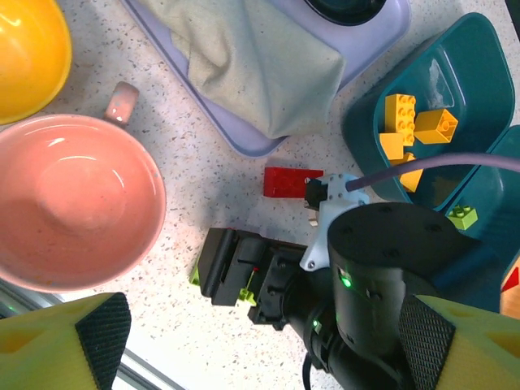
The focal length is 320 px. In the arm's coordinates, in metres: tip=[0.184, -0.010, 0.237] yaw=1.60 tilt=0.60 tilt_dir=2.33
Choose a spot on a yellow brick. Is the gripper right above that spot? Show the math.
Yellow brick: pixel (400, 106)
Where the gripper would land: (154, 212)
Error right in the picture ≈ 0.295 m
Error up in the picture ≈ 0.118 m
Picture right, in the arm's axes = (cos(yaw), sin(yaw)) = (cos(1.60), sin(1.60)) = (-0.029, 1.000)
Picture up, in the arm's axes = (-sin(yaw), cos(yaw)) = (-1.000, -0.029)
Move = error right · picture right + error up · picture up = 0.295 · (-0.029, 1.000) + 0.118 · (-1.000, -0.029) = (-0.127, 0.292) m
Target = tip + move = (0.184, -0.010) + (-0.127, 0.292) = (0.057, 0.282) m
Distance to move = √((-0.127)² + 0.292²) = 0.318 m
Lined up (within 0.02 m)? 0.318 ≥ 0.02, so no
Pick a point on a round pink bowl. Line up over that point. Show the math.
Round pink bowl: pixel (84, 197)
Where the gripper would land: (154, 212)
Error right in the picture ≈ -0.059 m
Error up in the picture ≈ 0.018 m
Picture right, in the arm's axes = (cos(yaw), sin(yaw)) = (cos(1.60), sin(1.60)) = (-0.029, 1.000)
Picture up, in the arm's axes = (-sin(yaw), cos(yaw)) = (-1.000, -0.029)
Move = error right · picture right + error up · picture up = -0.059 · (-0.029, 1.000) + 0.018 · (-1.000, -0.029) = (-0.016, -0.060) m
Target = tip + move = (0.184, -0.010) + (-0.016, -0.060) = (0.168, -0.070) m
Distance to move = √((-0.016)² + (-0.060)²) = 0.062 m
Lined up before the move (within 0.02 m)? 0.062 ≥ 0.02, so no
